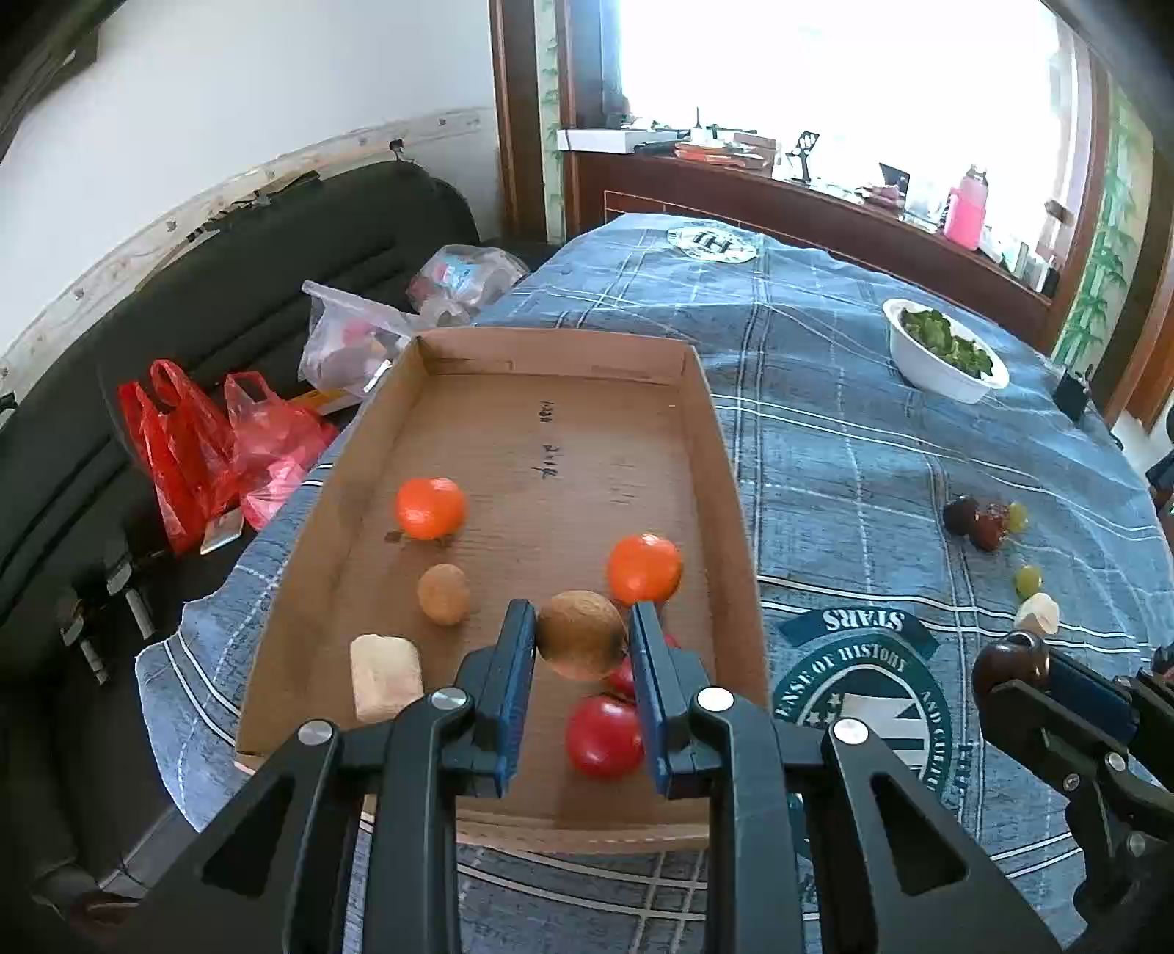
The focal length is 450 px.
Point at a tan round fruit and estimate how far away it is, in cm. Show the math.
Location: (580, 627)
Endpoints: (579, 680), (583, 590)
Size in the image = sqrt((583 - 579)**2 + (680 - 590)**2) = 90 px
Actual size ~ 2.5 cm
Depth = focal length * actual size / size in the image = 450 * 2.5 / 90 = 12.5 cm
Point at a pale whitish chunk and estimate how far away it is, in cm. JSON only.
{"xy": [385, 664], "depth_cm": 15.8}
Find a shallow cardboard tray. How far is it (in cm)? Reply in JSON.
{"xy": [577, 442], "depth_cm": 28.1}
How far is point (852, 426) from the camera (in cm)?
30.0
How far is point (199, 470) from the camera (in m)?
0.648
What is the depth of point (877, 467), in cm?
27.0
